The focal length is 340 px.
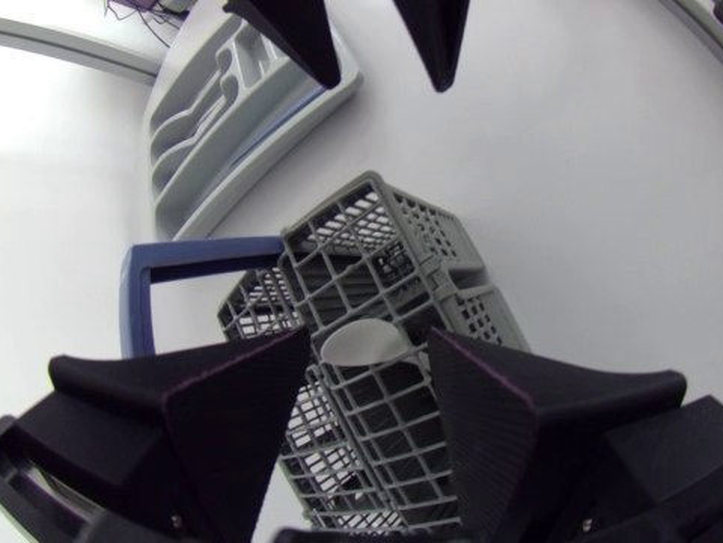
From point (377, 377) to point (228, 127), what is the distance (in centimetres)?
33.6

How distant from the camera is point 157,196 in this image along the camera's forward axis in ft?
1.431

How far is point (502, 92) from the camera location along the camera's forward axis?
0.222m

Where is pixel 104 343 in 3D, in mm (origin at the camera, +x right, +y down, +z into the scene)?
(-494, 147, 511)

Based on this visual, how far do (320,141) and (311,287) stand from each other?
0.674 ft

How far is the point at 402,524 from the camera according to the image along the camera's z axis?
14.3cm

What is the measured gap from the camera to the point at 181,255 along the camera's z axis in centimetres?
12.7

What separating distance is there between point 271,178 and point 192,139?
18.2 cm

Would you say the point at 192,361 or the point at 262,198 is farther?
the point at 262,198

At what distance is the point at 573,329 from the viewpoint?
0.662 feet

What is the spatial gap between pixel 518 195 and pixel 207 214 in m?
0.322

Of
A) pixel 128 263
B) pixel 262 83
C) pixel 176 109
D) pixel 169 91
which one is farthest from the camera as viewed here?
pixel 176 109

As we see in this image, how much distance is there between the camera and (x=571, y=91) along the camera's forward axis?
192 millimetres

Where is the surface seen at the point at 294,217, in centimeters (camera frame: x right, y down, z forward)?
(-6.9, -5.4, 34.1)

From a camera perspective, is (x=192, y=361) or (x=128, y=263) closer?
(x=192, y=361)

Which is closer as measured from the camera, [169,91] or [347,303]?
[347,303]

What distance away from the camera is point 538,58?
203mm

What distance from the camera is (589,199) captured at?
19.3cm

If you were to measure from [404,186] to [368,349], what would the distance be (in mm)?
169

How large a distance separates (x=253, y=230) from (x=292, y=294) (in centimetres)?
23.2

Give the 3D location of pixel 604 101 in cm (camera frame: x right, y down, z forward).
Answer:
(17.5, -12.0, 17.8)

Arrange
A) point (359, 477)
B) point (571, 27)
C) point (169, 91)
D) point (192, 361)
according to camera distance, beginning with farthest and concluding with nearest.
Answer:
1. point (169, 91)
2. point (571, 27)
3. point (359, 477)
4. point (192, 361)

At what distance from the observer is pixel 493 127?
22.9 centimetres
